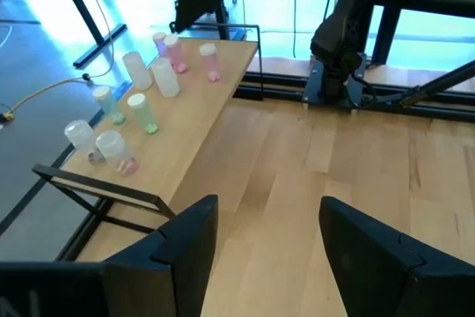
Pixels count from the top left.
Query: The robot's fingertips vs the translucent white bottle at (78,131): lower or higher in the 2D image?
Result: The robot's fingertips are lower in the 2D image.
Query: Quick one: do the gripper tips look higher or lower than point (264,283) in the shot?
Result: In the shot, the gripper tips appear higher than point (264,283).
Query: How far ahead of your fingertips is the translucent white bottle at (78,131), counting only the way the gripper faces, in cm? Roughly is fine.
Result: The translucent white bottle at (78,131) is 28 centimetres ahead.
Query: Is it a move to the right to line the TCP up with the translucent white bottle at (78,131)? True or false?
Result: false
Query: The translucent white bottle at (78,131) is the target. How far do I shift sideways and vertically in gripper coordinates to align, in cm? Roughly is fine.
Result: To line the gripper up with the translucent white bottle at (78,131) in its own frame, it should move 24 centimetres left and 4 centimetres down.
